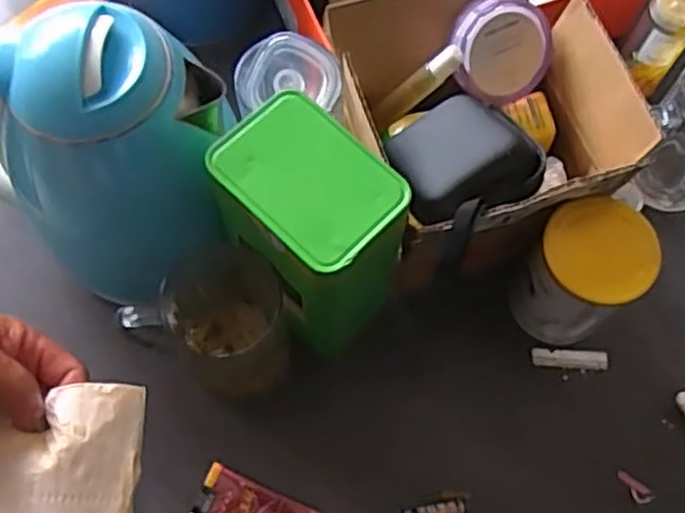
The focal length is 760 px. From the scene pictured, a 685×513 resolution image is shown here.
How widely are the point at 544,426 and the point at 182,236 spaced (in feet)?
0.977

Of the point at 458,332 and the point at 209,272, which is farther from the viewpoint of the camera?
the point at 458,332

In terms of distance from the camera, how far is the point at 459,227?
1.520 feet

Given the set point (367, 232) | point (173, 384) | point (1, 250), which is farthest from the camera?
point (1, 250)

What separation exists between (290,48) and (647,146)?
24.6 centimetres

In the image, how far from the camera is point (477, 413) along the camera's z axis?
1.858 ft

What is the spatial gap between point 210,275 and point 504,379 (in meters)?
0.236

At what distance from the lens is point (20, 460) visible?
400 millimetres

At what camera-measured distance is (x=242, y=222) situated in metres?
0.474

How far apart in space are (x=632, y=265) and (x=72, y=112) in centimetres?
34.7

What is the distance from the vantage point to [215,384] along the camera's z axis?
0.540 m

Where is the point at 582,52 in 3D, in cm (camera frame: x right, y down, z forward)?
(17.0, -14.5, 53.5)

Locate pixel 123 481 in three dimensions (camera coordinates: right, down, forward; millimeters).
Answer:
(-119, 122, 411)

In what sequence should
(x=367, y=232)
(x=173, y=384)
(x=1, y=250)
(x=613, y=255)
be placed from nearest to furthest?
1. (x=367, y=232)
2. (x=613, y=255)
3. (x=173, y=384)
4. (x=1, y=250)

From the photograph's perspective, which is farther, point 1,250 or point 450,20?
point 1,250

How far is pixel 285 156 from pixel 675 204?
13.80 inches

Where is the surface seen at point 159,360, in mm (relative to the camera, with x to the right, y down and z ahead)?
(-130, 74, 537)

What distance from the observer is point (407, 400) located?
22.29 inches

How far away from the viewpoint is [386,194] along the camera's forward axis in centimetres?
41.8

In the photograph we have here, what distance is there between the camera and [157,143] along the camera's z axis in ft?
1.486

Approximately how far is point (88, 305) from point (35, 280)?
59 mm

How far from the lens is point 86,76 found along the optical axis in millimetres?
411

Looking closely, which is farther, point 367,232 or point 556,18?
point 556,18
